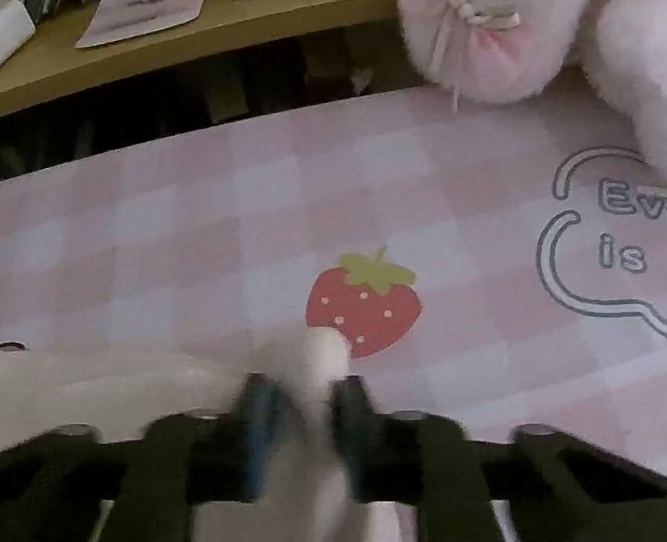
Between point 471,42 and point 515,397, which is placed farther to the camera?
point 471,42

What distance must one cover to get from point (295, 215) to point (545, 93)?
0.126 m

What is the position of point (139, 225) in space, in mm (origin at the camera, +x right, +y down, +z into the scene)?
(-80, -19, 233)

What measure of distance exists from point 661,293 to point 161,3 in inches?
10.36

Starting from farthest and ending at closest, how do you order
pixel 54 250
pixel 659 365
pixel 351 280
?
pixel 54 250
pixel 351 280
pixel 659 365

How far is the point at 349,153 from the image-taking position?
0.239 m

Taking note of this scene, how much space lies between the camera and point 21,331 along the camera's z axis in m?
0.209

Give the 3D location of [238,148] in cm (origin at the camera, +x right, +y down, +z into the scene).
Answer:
(-4.1, -5.3, 25.1)

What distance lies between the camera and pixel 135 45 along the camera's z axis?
254 mm

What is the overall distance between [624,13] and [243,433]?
0.596 feet

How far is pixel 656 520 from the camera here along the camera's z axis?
60 mm

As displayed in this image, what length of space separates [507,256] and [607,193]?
0.052m

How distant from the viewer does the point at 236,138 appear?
255mm

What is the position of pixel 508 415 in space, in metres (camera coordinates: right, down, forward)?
(0.052, 0.043, 0.165)

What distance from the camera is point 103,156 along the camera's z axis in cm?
26.5

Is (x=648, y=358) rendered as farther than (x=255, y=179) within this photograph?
No

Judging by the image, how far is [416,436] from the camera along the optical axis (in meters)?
0.094

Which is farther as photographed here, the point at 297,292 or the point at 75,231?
the point at 75,231

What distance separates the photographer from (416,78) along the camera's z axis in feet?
0.966

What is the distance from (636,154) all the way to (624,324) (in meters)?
0.082

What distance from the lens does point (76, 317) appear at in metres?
0.209

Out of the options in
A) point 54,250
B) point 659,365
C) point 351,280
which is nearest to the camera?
point 659,365

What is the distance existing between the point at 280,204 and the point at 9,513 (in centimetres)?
17.7
